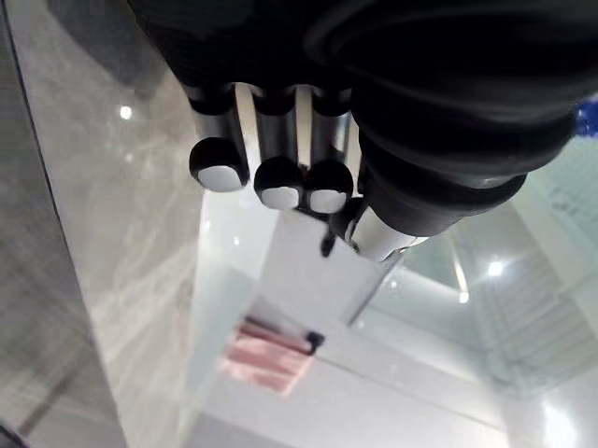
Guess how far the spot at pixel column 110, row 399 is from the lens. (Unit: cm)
It's about 16.6 centimeters away.
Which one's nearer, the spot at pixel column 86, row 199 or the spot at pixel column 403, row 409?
The spot at pixel column 86, row 199, by the look of it.
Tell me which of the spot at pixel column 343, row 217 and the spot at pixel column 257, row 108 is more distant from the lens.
The spot at pixel column 343, row 217 sits farther back.
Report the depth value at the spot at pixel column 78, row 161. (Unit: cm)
7.9 centimeters, roughly.
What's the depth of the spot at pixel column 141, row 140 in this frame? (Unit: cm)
Estimated at 9.6 centimeters.
